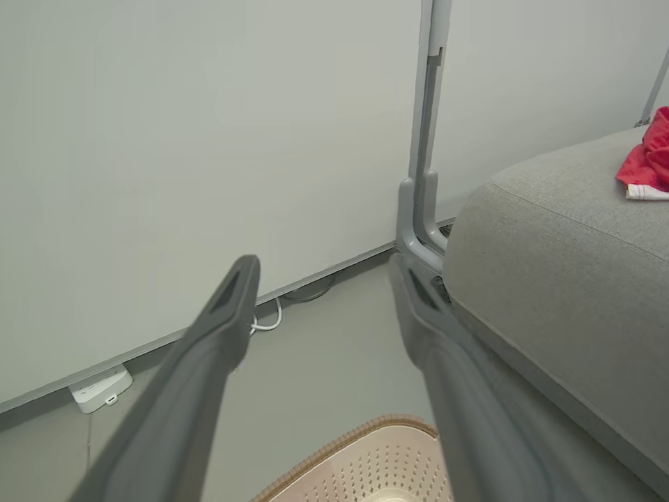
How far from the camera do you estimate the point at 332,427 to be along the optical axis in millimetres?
569

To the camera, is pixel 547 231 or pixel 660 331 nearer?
pixel 660 331

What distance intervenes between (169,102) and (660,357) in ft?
2.18

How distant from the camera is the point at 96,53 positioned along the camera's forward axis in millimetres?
394

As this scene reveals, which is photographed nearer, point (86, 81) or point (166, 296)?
point (86, 81)

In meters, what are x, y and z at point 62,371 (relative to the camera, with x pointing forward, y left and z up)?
(0.566, 0.462, -0.206)

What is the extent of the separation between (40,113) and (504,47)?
0.86 m

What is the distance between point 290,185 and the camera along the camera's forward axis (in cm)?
62.5

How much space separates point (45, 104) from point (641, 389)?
771 millimetres

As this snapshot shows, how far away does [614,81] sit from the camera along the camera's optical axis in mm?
1043

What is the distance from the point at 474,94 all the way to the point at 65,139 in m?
0.78

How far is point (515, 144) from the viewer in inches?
36.75

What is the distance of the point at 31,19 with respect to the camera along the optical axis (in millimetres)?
349

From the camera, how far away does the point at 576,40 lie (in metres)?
0.85

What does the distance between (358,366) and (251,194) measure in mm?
380

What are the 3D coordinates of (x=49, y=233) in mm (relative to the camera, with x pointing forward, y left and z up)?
(460, 397, 24)

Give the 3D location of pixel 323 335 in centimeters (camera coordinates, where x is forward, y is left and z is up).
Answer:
(73.1, 2.5, -18.0)

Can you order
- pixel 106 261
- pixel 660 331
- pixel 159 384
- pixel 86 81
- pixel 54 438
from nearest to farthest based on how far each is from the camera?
pixel 159 384
pixel 660 331
pixel 86 81
pixel 106 261
pixel 54 438

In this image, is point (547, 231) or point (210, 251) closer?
point (547, 231)

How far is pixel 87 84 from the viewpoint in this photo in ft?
1.33

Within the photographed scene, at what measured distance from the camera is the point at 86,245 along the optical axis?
0.49 m

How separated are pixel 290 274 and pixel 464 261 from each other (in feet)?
1.15

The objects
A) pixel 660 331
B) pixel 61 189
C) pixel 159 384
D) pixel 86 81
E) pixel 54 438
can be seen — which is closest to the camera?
pixel 159 384
